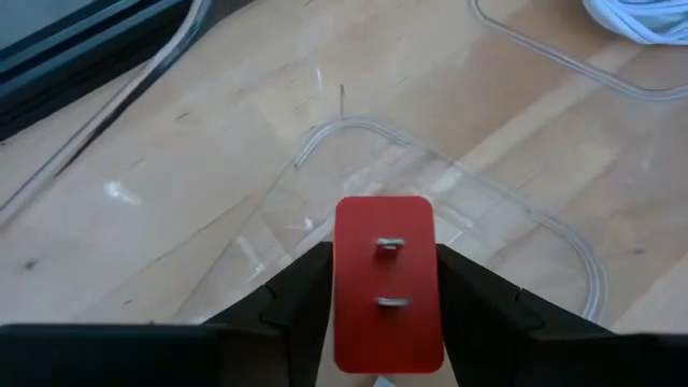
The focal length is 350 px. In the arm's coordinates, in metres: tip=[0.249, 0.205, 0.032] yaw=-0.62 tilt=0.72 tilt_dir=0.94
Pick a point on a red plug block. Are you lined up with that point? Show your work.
Red plug block: at (388, 282)
Spot straight below the gripper: (379, 257)
Gap right in the image ≈ 0.001 m
Gap up in the image ≈ -0.009 m
Image right, in the arm's axes = (cos(yaw), sin(yaw)) = (cos(-0.62), sin(-0.62)) = (0.814, -0.581)
Image up, in the arm's axes = (-sin(yaw), cos(yaw)) = (0.581, 0.814)
Move = gap right × image right + gap up × image up = 0.001 × (0.814, -0.581) + (-0.009) × (0.581, 0.814) = (-0.004, -0.008) m
Goal = tip + move = (0.249, 0.205) + (-0.004, -0.008) = (0.245, 0.197) m
Length of the move = √((-0.004)² + (-0.008)²) = 0.009 m
Lined up (within 0.02 m)? 0.009 < 0.02, so yes
